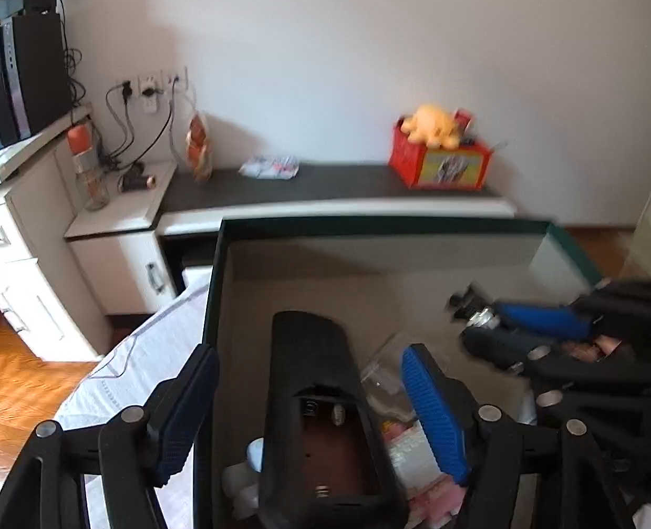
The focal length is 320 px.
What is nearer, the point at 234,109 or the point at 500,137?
the point at 234,109

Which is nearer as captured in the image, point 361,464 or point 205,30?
point 361,464

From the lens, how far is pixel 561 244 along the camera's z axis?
231 millimetres

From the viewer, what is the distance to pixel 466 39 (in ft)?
3.02

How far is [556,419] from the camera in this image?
7.6 centimetres

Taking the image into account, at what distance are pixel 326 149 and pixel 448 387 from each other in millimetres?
1150

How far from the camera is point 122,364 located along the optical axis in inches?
6.69

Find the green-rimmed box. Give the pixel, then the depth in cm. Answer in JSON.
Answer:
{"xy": [368, 226], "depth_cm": 21.8}

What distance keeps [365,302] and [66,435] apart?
0.640 feet

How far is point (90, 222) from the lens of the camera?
756 millimetres

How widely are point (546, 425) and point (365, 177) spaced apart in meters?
1.08

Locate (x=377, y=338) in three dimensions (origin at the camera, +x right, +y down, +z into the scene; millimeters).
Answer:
(34, 47, 202)

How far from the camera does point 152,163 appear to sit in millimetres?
1008

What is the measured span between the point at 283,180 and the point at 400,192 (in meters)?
0.39

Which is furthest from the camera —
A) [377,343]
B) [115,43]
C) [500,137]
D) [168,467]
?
[500,137]

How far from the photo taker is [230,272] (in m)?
0.20

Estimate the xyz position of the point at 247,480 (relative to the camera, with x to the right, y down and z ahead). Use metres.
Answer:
(-0.029, 0.082, 0.100)

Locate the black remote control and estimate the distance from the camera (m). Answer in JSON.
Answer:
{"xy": [323, 423], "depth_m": 0.105}

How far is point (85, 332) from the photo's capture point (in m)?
0.80
